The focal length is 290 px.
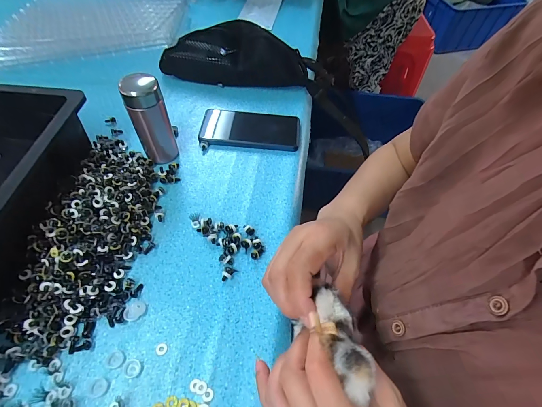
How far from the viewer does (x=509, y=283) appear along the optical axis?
203 millimetres

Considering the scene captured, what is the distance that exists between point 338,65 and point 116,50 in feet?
3.683

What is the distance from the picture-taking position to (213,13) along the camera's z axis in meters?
0.793

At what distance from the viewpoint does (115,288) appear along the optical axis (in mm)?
342

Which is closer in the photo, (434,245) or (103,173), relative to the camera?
(434,245)

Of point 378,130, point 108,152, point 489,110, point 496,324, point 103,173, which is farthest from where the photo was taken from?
point 378,130

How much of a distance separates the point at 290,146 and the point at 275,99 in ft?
0.462

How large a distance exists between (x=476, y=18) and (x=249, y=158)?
8.636 feet

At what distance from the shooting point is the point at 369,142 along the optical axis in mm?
1481

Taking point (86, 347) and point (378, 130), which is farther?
point (378, 130)

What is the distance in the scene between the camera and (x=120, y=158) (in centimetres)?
44.5

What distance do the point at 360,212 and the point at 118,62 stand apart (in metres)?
0.524

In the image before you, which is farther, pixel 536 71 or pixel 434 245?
pixel 434 245

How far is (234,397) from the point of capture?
11.56 inches

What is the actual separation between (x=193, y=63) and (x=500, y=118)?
0.500 meters

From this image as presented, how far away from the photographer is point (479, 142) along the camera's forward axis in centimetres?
25.0

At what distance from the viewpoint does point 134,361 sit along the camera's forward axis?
1.006ft

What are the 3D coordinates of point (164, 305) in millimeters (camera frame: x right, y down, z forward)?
(-124, 119, 341)

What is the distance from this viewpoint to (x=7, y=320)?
31.5 cm

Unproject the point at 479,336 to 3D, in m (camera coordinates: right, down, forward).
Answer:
(0.148, 0.094, 0.209)

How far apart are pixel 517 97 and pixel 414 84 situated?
4.824 feet

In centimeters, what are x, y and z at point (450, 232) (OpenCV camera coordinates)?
(15.2, 2.5, 24.9)

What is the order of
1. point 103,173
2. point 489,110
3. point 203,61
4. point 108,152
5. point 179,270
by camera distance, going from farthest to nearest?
point 203,61 > point 108,152 > point 103,173 > point 179,270 > point 489,110
